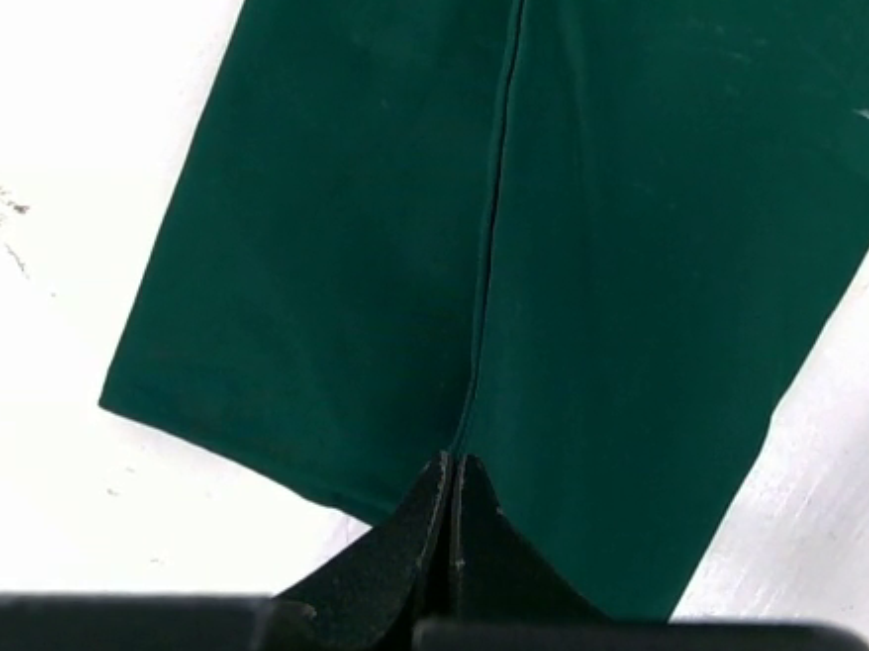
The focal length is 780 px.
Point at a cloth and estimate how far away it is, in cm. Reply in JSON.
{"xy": [545, 171], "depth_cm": 26.5}
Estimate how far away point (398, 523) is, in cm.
10.6
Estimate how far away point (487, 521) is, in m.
0.11
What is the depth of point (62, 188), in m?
0.27
